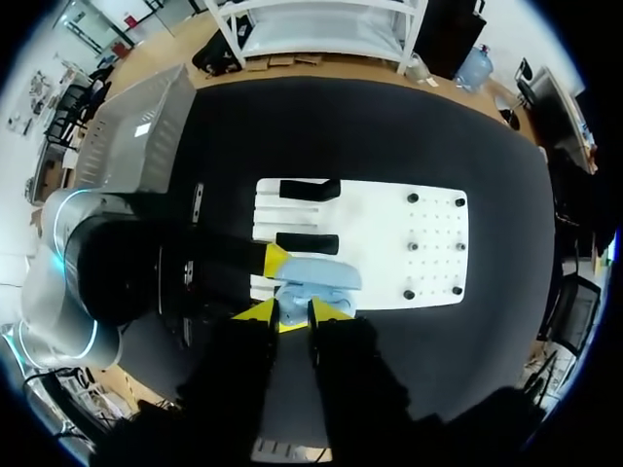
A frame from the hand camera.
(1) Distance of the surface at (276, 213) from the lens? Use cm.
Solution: Approx. 25.1 cm.
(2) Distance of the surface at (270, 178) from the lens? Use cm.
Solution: Approx. 25.7 cm.
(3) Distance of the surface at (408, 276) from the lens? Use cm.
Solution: Approx. 22.5 cm.
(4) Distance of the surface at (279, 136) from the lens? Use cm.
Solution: Approx. 26.6 cm.
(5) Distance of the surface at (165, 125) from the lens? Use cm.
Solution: Approx. 24.0 cm.
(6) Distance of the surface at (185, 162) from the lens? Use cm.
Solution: Approx. 28.2 cm.
